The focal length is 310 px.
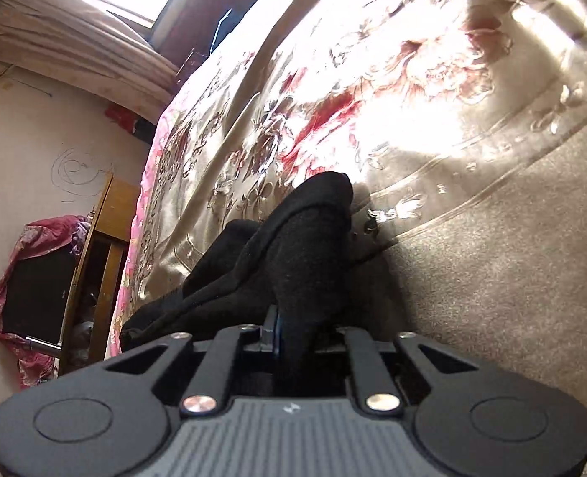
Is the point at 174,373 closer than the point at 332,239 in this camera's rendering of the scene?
Yes

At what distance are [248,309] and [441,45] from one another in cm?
20.1

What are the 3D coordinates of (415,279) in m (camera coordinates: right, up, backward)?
(0.057, -0.019, -0.136)

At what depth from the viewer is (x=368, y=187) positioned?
0.591 ft

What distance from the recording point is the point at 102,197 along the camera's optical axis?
52.43 inches

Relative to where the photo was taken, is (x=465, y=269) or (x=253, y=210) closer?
(x=465, y=269)

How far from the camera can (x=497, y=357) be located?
94mm

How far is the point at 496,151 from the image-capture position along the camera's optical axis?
11.8 centimetres

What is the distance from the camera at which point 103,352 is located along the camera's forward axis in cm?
106.5

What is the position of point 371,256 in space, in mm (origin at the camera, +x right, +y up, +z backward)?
(40, -9, -156)

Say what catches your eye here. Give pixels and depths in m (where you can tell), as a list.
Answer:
- cover (421, 83): 0.168 m
- pants (308, 225)
- red bag (121, 117): 2.072 m

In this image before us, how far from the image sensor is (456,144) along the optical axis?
5.39 inches

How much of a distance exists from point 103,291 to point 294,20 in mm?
1273

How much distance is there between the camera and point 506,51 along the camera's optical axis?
11.8 centimetres

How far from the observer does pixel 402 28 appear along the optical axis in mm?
193

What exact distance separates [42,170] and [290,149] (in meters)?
2.14

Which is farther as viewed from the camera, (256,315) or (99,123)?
(99,123)

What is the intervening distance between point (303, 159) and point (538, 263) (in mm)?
190
